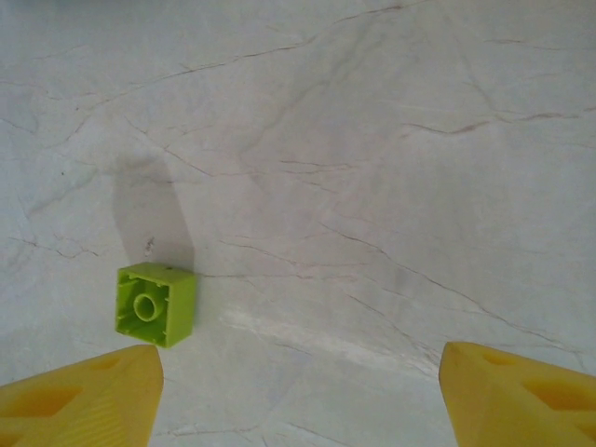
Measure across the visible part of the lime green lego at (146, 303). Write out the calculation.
True span ≈ 3.6 cm
Endpoints: (116, 301), (193, 308)
Span in the image = sqrt((193 - 116)^2 + (308 - 301)^2) = 77 px
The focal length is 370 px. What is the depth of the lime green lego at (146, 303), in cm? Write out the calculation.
Distance from the camera = focal length * true span / span in the image = 370 * 3.6 / 77 = 17.3 cm
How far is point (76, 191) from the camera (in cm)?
20.7
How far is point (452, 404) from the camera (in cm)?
8.8
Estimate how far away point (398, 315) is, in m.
0.151
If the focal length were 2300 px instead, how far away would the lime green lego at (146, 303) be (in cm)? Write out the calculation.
Distance from the camera = focal length * true span / span in the image = 2300 * 3.6 / 77 = 107.5 cm
